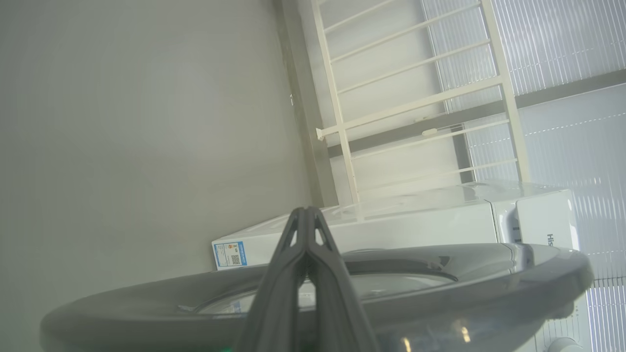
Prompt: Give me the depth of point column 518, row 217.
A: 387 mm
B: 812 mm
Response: A: 387 mm

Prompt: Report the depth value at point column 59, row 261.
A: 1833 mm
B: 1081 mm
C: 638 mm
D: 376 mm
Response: D: 376 mm

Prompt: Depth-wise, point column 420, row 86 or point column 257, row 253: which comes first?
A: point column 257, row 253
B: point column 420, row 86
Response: A: point column 257, row 253

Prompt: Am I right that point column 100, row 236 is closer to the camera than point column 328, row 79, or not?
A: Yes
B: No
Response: A: Yes

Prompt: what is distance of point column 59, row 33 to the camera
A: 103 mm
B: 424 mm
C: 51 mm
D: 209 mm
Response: B: 424 mm

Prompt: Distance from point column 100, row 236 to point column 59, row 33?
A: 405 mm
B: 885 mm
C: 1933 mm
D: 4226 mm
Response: A: 405 mm

